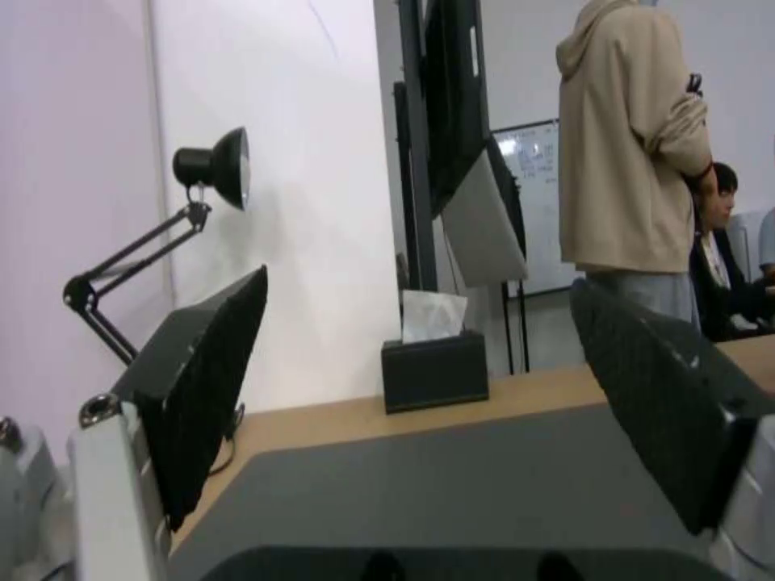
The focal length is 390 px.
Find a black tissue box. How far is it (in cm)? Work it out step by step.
Location: (442, 372)
Edge pixels: (383, 378), (486, 365)
Apparent size = sqrt((486 - 383)^2 + (378 - 365)^2) = 104 px
Physical size: about 19.4 cm
Depth = focal length * physical size / apparent size = 390 * 19.4 / 104 = 72.7 cm
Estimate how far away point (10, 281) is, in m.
0.90
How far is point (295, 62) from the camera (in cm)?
92.5
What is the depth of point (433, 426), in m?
0.65
